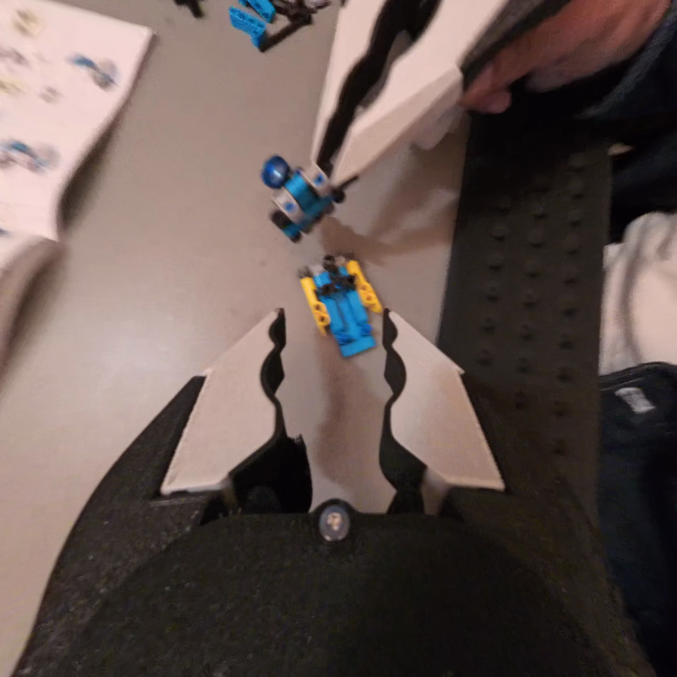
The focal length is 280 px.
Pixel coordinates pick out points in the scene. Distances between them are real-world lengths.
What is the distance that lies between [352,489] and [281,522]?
0.455ft

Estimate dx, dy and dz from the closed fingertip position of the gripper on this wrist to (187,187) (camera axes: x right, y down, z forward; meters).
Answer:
(-0.107, -0.092, 0.048)

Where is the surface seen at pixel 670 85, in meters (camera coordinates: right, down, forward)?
(0.207, -0.158, 0.177)

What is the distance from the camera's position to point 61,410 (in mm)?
167

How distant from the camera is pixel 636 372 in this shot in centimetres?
19.0

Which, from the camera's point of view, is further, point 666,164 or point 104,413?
point 666,164

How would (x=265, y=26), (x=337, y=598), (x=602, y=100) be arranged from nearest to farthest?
1. (x=337, y=598)
2. (x=602, y=100)
3. (x=265, y=26)

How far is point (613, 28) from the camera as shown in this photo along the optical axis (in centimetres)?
13.2

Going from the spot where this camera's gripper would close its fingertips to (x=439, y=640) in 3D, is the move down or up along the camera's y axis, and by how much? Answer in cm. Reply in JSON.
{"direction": "down", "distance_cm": 5.6}

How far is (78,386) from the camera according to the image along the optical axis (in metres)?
0.171

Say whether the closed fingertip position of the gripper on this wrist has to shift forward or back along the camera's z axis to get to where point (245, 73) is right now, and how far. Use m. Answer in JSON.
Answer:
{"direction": "forward", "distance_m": 0.069}

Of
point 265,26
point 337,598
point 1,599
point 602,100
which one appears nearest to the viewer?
point 337,598

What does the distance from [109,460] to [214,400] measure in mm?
139

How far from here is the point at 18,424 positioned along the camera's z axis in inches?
6.44

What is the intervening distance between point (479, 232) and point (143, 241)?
22.8cm

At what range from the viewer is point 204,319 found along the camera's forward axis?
0.185 m

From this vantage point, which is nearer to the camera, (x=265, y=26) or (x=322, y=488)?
(x=322, y=488)

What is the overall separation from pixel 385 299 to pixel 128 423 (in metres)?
0.179

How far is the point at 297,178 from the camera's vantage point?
0.128m

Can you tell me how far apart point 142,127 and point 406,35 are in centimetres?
18.6

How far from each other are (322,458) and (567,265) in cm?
20.2

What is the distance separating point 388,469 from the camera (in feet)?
0.253

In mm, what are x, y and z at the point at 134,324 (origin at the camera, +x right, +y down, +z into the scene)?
(-130, -9, 181)

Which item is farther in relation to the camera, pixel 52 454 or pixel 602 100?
pixel 602 100

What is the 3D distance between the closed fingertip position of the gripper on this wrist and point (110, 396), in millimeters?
147

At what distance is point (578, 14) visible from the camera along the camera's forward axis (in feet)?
0.397

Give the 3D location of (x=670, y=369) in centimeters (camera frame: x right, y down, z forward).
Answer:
(20.7, 1.9, 17.7)
